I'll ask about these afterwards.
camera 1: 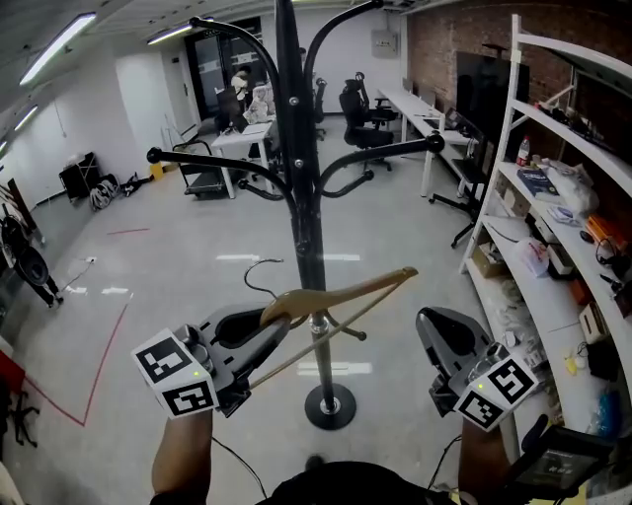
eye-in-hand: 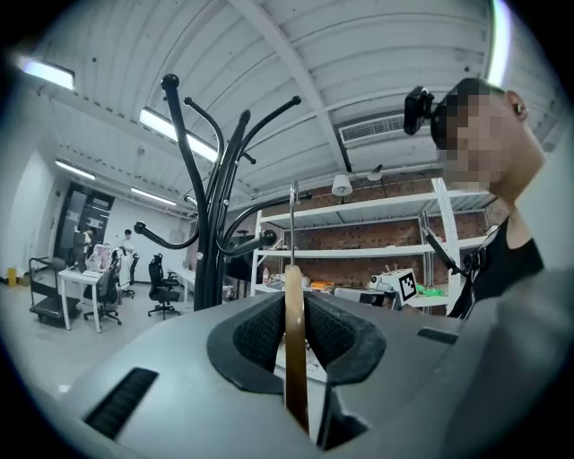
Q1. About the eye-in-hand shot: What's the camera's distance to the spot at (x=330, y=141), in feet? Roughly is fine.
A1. ~5 ft

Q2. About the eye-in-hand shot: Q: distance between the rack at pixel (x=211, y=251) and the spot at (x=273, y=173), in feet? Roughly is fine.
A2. ~8 ft

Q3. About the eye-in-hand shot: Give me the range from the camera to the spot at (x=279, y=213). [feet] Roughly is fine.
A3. ~8 ft

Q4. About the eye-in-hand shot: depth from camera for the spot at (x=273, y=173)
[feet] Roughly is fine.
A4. ~8 ft

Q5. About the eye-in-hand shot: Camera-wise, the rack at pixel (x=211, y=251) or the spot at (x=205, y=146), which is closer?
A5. the rack at pixel (x=211, y=251)

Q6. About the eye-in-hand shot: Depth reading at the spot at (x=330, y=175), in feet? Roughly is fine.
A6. ~7 ft

